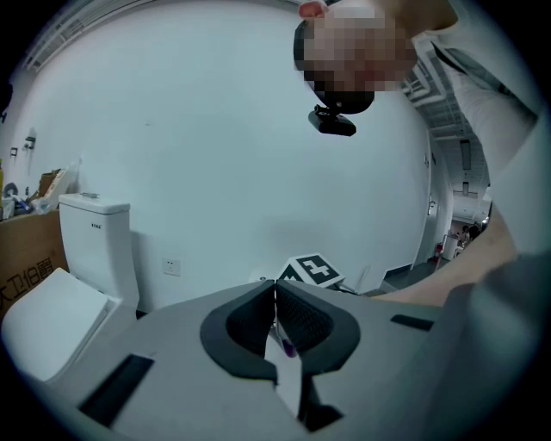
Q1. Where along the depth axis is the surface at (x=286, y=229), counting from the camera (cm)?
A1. Maybe 57.6 cm.

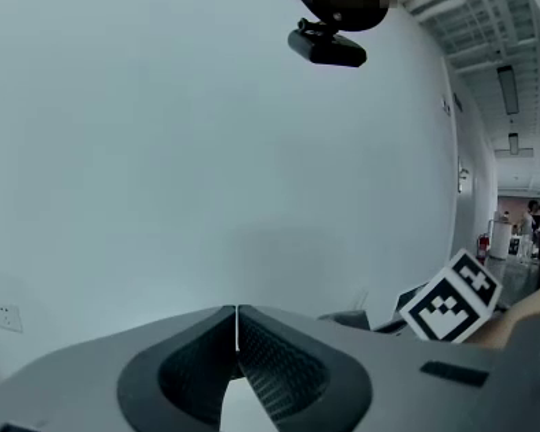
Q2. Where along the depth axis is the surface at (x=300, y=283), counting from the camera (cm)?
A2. Maybe 65.3 cm.

